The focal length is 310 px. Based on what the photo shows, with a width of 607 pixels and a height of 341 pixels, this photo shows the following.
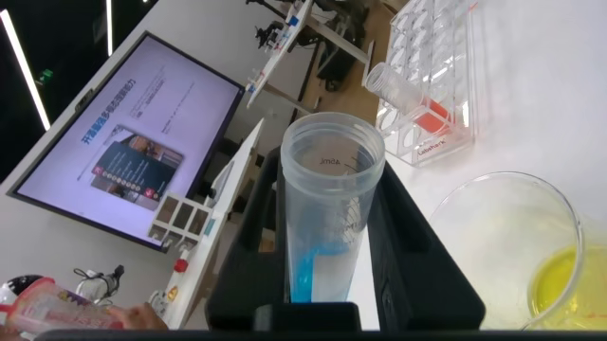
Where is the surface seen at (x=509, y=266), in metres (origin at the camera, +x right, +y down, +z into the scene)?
(0.162, 0.074, 0.232)

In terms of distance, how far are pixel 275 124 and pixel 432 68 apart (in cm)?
353.9

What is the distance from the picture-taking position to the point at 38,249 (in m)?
2.366

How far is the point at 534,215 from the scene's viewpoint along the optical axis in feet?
0.765

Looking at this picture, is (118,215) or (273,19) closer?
(118,215)

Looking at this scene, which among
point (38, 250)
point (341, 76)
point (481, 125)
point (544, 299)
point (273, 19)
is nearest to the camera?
point (544, 299)

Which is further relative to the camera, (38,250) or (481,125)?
(38,250)

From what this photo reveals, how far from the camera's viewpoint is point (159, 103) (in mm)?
2940

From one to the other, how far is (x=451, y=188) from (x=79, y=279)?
296.0 cm

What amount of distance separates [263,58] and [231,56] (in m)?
0.422

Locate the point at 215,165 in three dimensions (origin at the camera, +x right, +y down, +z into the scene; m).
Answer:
(-0.851, -0.043, 3.168)

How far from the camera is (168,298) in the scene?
168.2 cm

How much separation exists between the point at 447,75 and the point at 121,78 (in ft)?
10.264

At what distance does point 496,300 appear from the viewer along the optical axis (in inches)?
9.03

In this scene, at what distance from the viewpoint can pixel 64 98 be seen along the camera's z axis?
452.4 centimetres

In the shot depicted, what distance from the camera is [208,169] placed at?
10.246ft

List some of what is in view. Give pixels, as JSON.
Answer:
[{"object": "beaker", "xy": [517, 236]}, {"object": "tube", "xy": [326, 218]}]

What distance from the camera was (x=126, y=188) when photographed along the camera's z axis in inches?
99.63
